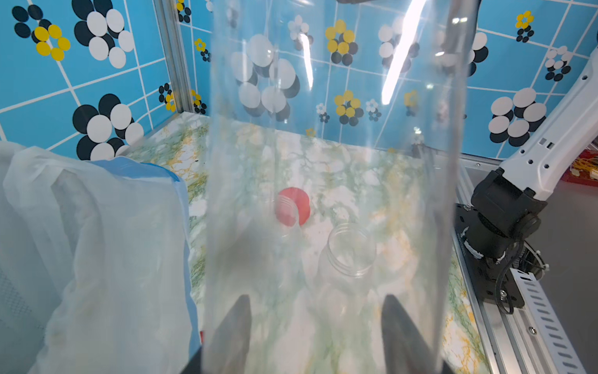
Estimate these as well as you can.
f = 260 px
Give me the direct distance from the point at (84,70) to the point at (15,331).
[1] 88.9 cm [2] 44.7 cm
[2]
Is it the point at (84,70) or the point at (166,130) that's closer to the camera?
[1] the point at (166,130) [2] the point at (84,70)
[2]
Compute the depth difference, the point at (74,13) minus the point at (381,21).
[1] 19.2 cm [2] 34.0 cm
[2]
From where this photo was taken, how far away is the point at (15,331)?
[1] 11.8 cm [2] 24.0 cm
[2]
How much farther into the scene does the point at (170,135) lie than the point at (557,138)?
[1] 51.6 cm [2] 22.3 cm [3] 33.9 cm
[3]
